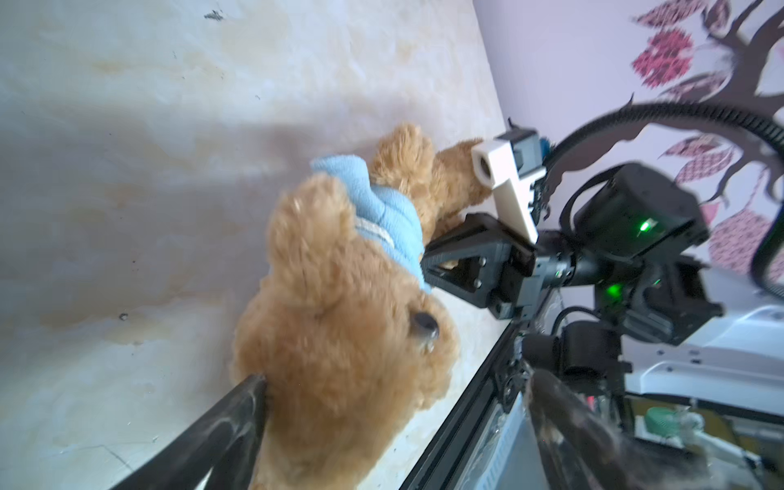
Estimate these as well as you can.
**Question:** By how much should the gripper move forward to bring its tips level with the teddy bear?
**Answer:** 0.014 meters in the pointing direction.

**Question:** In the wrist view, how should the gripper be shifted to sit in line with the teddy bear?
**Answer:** You'd go 0.017 meters to the left and 0.011 meters up.

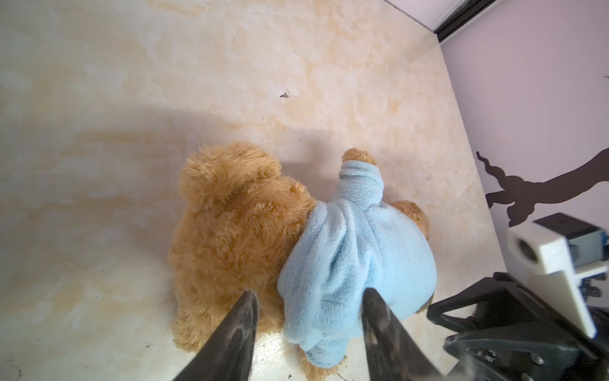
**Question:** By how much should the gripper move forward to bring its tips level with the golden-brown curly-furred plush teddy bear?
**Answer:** 0.043 meters in the pointing direction.

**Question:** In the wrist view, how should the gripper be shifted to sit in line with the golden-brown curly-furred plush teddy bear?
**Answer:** You'd go 0.033 meters to the left and 0.017 meters up.

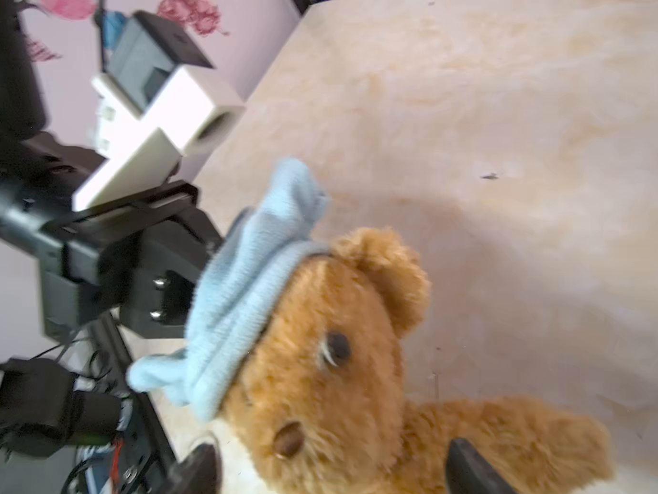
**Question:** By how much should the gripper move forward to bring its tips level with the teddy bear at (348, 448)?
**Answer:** 0.024 meters in the pointing direction.

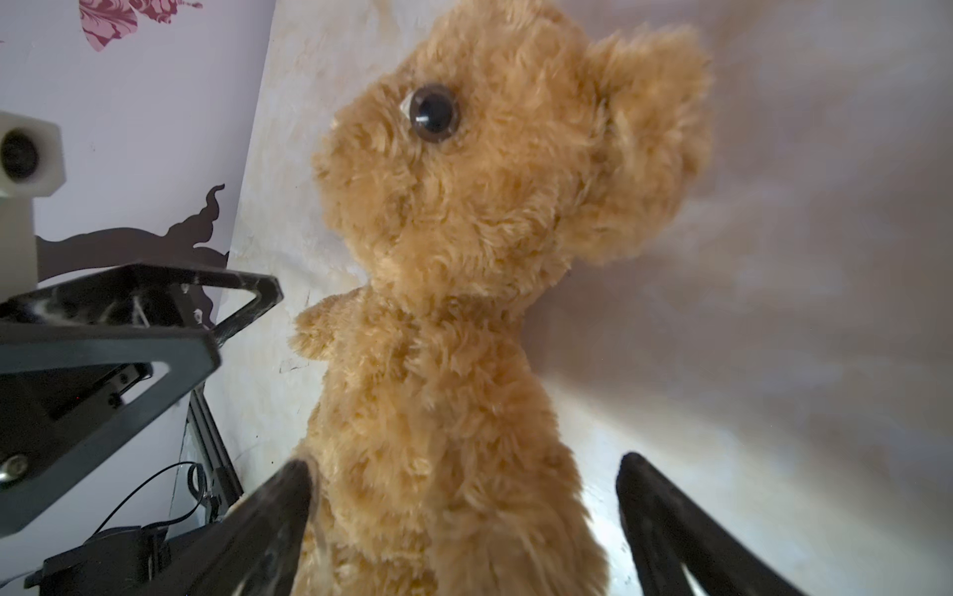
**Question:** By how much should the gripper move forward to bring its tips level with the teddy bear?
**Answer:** 0.040 meters in the pointing direction.

